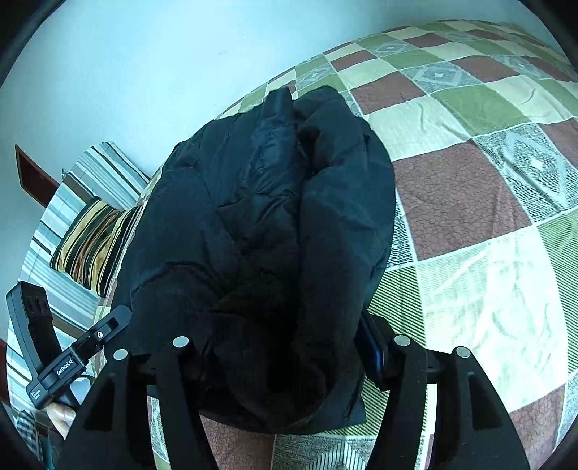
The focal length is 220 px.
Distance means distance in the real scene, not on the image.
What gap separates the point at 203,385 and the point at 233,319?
0.032 meters

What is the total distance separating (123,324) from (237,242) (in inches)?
5.21

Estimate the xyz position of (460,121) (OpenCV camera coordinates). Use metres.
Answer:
(0.176, -0.125, 0.155)

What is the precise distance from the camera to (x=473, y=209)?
0.119m

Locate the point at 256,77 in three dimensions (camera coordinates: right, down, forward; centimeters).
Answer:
(-12.1, -56.7, 60.4)

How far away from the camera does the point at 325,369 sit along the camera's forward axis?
7.4 cm

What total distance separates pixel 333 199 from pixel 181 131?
39.07 inches

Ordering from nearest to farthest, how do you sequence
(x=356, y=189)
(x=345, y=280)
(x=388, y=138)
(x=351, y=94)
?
(x=345, y=280) → (x=356, y=189) → (x=388, y=138) → (x=351, y=94)

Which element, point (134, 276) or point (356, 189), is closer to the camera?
point (356, 189)

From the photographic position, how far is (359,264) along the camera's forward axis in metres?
0.084

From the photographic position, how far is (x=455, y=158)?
0.145 metres

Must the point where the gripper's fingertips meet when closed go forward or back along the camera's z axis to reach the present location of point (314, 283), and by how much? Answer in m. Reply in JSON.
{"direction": "back", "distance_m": 0.044}

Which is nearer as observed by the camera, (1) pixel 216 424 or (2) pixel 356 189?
(2) pixel 356 189

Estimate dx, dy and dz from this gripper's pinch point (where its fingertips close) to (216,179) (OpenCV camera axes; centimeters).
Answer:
(-5.3, -8.0, 1.3)

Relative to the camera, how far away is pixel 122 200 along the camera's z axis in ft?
2.911

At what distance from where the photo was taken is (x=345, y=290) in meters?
0.080

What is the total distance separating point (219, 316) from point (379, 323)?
69 mm

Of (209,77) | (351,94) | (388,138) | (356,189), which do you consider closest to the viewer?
(356,189)

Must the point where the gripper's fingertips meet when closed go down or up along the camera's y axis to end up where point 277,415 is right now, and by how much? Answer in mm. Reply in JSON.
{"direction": "down", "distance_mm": 33}

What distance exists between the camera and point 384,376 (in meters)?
0.060

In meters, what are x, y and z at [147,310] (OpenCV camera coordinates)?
(-0.086, 0.040, 0.108)

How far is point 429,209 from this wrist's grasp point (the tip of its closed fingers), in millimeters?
120

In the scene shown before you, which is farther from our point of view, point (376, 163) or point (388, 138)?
point (388, 138)

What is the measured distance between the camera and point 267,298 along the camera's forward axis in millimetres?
93

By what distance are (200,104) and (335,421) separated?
960 millimetres

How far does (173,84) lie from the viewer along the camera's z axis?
0.609m

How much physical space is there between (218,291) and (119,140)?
1266mm
